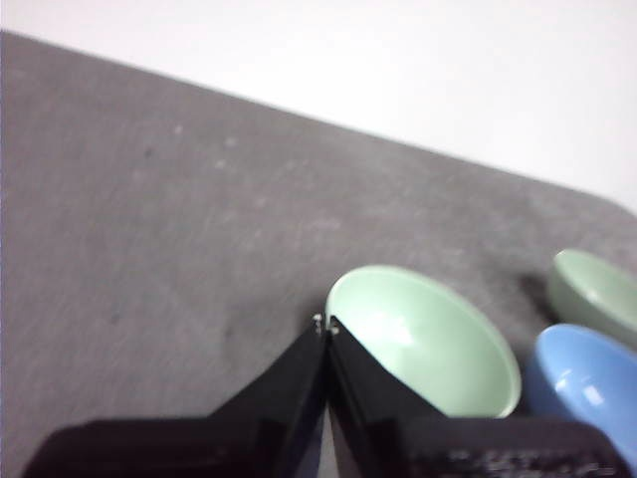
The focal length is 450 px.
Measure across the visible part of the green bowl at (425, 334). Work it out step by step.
True span ~ 13.7 cm
Opposite edges: (345, 274), (515, 402)
Span in the image = sqrt((515 - 345)**2 + (402 - 274)**2) = 213 px
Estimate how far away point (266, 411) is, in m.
0.080
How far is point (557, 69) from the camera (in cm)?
85.1
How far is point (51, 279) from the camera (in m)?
0.305
